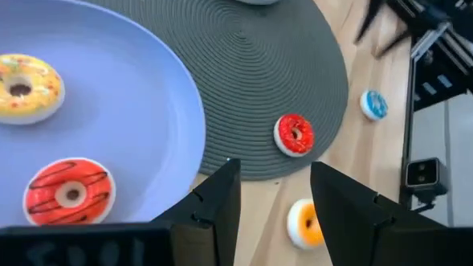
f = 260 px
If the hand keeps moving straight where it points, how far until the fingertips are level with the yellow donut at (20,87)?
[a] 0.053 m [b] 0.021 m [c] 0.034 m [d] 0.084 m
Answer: [d]
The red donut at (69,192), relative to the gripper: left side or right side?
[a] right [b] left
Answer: [b]
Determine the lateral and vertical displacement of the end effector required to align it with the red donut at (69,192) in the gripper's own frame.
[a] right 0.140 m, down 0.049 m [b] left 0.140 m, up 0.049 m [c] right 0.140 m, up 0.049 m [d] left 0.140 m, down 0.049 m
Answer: [d]
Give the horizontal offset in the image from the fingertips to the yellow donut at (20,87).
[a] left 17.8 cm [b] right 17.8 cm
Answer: [a]
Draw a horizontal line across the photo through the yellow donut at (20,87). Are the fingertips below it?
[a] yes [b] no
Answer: [a]
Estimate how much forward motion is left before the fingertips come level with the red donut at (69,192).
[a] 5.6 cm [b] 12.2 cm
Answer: [a]
